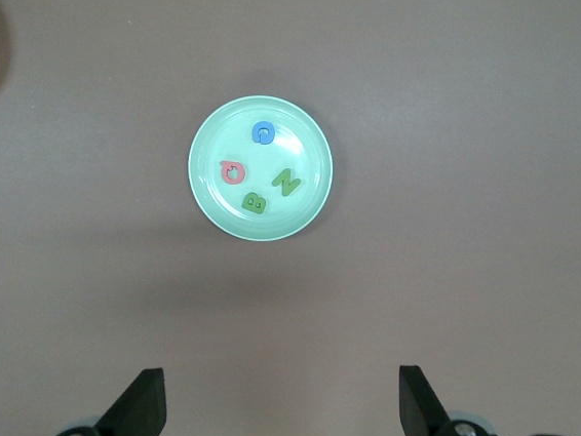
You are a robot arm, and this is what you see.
Measure how far the mint plate at pixel [208, 192] and the surface at [225, 64] are from each other. Answer in cm.
Answer: About 17.9 centimetres
Please give distance of the surface at [481, 32] from the surface at [408, 248]. Answer in cm.
Answer: About 31.4 centimetres
Depth to the mint plate at pixel [208, 192], please. Answer in cm.
Answer: About 57.0 centimetres
